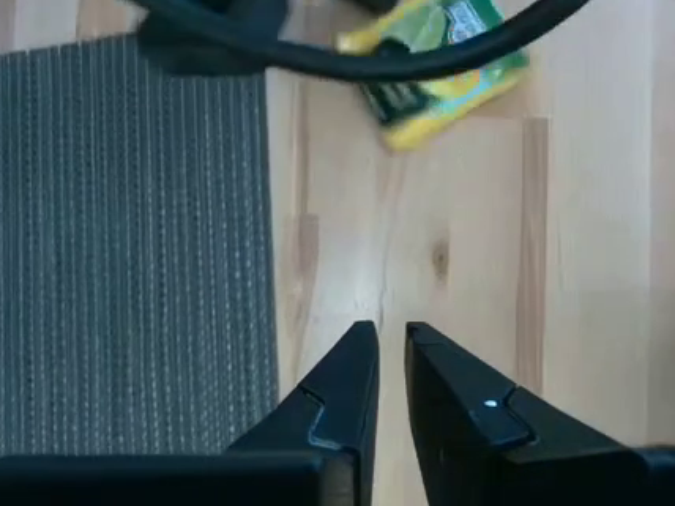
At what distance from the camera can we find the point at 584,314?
22.7 centimetres

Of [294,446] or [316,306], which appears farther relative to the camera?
[316,306]

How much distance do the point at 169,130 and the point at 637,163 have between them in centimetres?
23.6

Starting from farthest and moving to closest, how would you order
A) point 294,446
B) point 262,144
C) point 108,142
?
point 108,142
point 262,144
point 294,446

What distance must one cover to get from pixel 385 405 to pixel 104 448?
0.513 ft

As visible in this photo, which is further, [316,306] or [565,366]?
[316,306]

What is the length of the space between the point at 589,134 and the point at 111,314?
0.856 feet

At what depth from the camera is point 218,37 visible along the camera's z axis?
0.166m

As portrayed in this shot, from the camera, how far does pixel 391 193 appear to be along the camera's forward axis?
0.253 meters

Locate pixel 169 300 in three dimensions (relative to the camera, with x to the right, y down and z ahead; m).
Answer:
(-0.089, 0.025, 0.275)

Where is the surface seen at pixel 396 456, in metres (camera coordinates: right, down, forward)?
(0.028, 0.097, 0.242)

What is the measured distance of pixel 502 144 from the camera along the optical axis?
24.2 centimetres

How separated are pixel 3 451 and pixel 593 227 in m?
0.337

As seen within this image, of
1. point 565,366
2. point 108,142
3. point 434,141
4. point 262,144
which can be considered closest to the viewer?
point 565,366

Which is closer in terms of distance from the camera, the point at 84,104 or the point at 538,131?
the point at 538,131

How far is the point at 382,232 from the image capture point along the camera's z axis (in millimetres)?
252

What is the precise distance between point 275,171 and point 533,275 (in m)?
0.138

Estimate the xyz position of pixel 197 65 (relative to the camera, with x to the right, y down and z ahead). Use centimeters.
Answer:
(-4.8, -6.5, 18.0)

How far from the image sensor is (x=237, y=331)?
0.266m

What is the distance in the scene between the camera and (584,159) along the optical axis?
9.15 inches

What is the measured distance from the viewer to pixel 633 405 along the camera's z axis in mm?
219

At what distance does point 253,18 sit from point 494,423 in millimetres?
154

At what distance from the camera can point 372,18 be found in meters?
0.261
